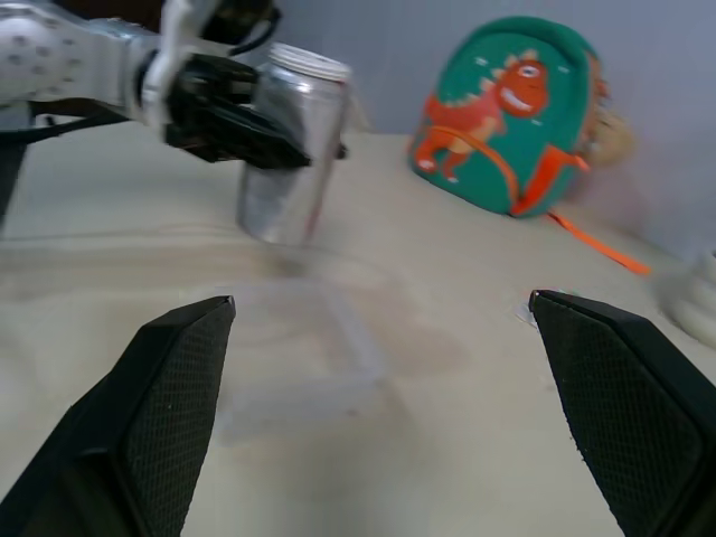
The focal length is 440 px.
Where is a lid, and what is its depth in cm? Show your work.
Pixel: (294, 58)
Edges: (271, 51), (349, 76)
Size in pixels = √((349 − 271)² + (76 − 51)²) = 82 px
Physical size ≈ 5.3 cm
Distance from the camera = focal length × physical size / size in pixels = 440 × 5.3 / 82 = 28.4 cm
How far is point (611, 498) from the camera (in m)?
0.072
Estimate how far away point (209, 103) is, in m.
0.283
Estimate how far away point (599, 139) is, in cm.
58.3
